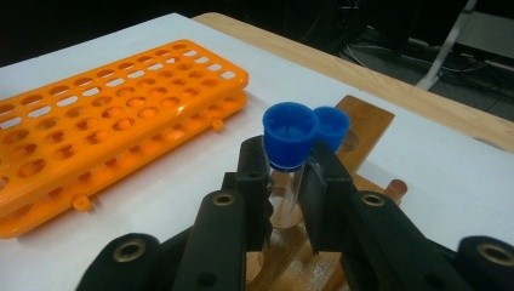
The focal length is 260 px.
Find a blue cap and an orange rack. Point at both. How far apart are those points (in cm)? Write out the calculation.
Blue cap: pixel (290, 119), depth ≈ 7.7 cm
Orange rack: pixel (87, 126), depth ≈ 22.4 cm
Offset across the image ≈ 15.4 cm
Depth offset = 22.4 − 7.7 = 14.7 cm
Total distance = √(offset across the image² + depth offset²) = √(15.4² + 14.7²) = 21.3 cm
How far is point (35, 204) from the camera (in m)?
0.190
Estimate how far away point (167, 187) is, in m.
0.232
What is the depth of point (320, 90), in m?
0.340
